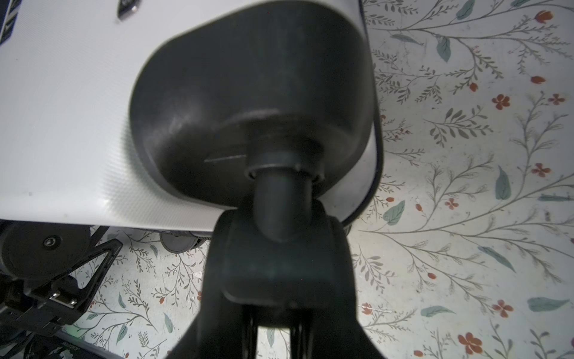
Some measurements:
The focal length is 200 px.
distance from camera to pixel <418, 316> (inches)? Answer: 8.8in.
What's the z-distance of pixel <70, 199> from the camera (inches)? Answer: 3.0in, roughly.
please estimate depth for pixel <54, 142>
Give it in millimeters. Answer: Somewhere near 83mm.
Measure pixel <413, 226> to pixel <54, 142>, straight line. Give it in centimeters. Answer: Around 30.7cm.
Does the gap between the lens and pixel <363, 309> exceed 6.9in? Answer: Yes
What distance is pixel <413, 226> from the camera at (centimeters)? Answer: Depth: 23.9cm.
